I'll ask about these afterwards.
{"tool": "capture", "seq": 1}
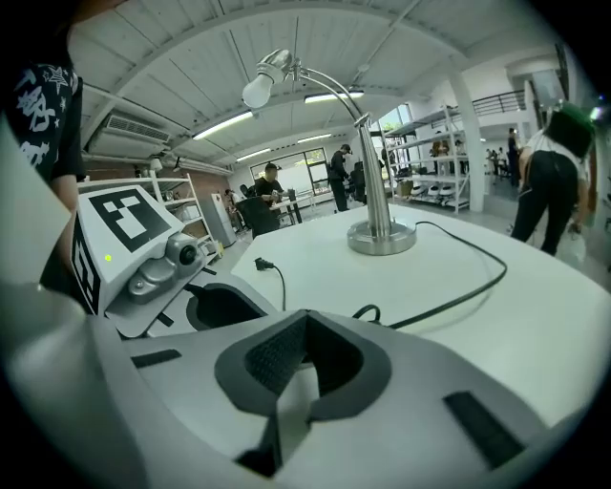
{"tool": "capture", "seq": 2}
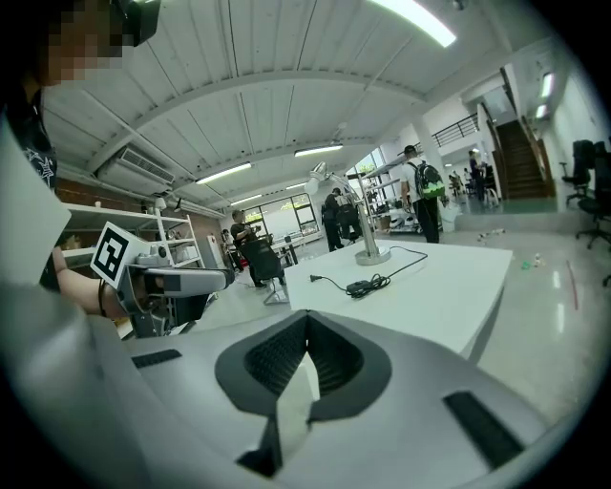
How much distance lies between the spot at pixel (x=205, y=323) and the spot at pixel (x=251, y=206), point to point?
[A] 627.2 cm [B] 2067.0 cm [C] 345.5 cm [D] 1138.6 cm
[C]
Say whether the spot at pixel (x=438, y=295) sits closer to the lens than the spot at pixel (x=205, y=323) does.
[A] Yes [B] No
[A]
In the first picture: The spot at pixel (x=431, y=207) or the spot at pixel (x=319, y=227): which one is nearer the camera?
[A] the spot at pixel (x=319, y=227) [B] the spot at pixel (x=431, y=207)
[A]
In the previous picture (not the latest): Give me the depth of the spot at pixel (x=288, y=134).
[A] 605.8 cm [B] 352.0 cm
[B]
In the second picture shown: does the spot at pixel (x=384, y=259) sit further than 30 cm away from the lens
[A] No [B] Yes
[B]
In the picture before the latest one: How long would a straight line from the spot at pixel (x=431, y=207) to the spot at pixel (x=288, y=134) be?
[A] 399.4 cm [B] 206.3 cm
[A]
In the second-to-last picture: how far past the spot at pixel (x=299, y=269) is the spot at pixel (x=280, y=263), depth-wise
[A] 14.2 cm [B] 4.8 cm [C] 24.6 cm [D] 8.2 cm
[B]
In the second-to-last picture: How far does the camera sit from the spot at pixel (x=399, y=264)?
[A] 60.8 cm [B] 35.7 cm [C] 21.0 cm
[C]
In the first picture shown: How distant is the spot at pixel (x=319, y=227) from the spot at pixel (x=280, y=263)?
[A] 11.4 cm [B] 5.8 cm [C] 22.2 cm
[C]
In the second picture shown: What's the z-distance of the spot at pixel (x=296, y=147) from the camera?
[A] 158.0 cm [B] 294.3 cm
[B]
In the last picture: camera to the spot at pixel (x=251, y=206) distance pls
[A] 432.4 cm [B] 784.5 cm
[A]
